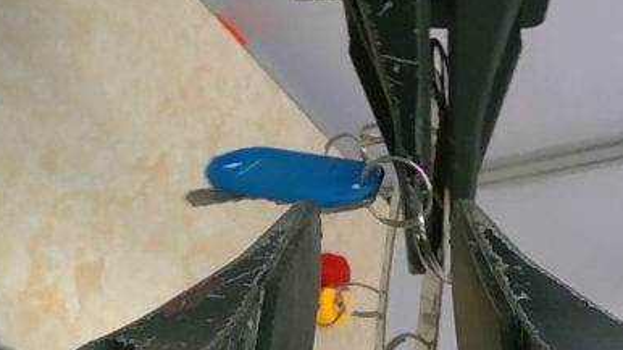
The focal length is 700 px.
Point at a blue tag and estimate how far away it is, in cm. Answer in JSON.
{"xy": [281, 176], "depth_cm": 17.5}
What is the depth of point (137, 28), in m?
0.654
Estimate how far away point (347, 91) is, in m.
0.931
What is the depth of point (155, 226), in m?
0.621
